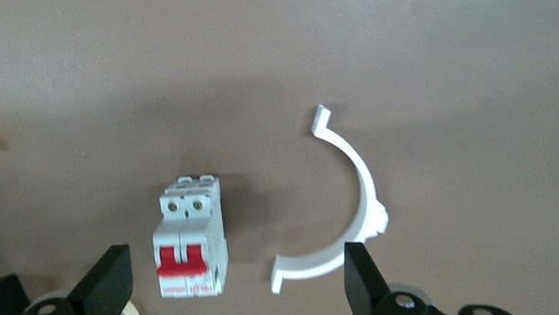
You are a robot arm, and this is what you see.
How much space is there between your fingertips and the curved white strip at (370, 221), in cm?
14.5 cm
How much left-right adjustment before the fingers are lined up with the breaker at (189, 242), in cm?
left by 3.5 cm
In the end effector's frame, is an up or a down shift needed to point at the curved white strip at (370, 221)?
down
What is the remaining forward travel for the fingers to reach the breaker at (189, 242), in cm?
6.5 cm
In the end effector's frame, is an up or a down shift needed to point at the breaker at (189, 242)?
down
